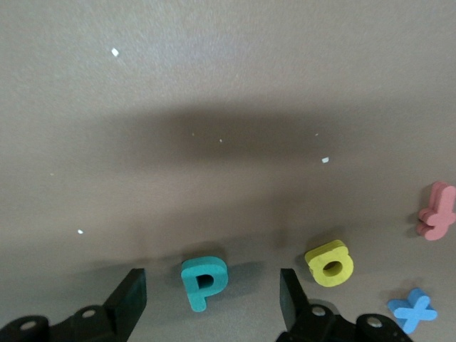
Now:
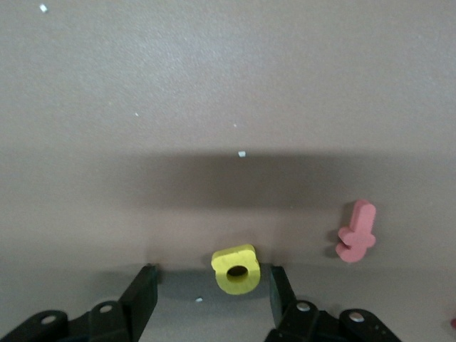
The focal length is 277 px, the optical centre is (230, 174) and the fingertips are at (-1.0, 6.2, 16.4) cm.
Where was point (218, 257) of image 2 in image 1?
[314, 257]
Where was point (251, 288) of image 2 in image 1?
[346, 279]
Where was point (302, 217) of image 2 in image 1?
[384, 207]
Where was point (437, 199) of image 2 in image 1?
out of view
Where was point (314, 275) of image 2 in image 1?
[399, 255]
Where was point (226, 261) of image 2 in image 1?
[322, 259]
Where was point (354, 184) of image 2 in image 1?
[430, 168]
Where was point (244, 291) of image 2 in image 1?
[339, 282]
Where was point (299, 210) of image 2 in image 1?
[381, 201]
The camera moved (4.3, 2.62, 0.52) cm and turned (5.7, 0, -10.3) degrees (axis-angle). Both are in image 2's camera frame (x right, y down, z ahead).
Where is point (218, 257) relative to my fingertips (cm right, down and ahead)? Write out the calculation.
Same point in image 1: (314, 257)
Lens distortion: small
Without the rotation = (314, 257) rotated by (-5.7, 0, 10.3) degrees = (298, 302)
Parallax in x = 298 - 218 = 80 px
Pixels from centre = 298 - 230 = 68 px
Depth = (focal length * move right - pixels from centre * move ahead) / parallax = (277 * 4.3 - 68 * 0.52) / 80 = (1191.1 - 35.36) / 80 = 1155.74 / 80 = 14.4 cm
Right of the camera = (x - centre x) * depth / focal length = (218 - 230) * 14.4 / 277 = -0.6 cm
Down from the camera = (y - centre y) * depth / focal length = (257 - 174) * 14.4 / 277 = 4.3 cm
From the fingertips = (right, down, depth) - fingertips = (-0.6, 4.3, 14.4) - (-1.0, 6.2, 16.4) = (0.4, -1.9, -2.0) cm
Between the fingers? no
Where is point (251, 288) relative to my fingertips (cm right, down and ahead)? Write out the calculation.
Same point in image 1: (346, 279)
Lens distortion: small
Without the rotation = (346, 279) rotated by (-5.7, 0, 10.3) degrees = (327, 332)
Parallax in x = 327 - 251 = 76 px
Pixels from centre = 327 - 230 = 97 px
Depth = (focal length * move right - pixels from centre * move ahead) / parallax = (277 * 4.3 - 97 * 0.52) / 76 = (1191.1 - 50.44) / 76 = 1140.66 / 76 = 15.0 cm
Right of the camera = (x - centre x) * depth / focal length = (251 - 230) * 15.0 / 277 = 1.1 cm
Down from the camera = (y - centre y) * depth / focal length = (288 - 174) * 15.0 / 277 = 6.2 cm
From the fingertips = (right, down, depth) - fingertips = (1.1, 6.2, 15.0) - (-1.0, 6.2, 16.4) = (2.1, 0.0, -1.4) cm
Between the fingers? maybe
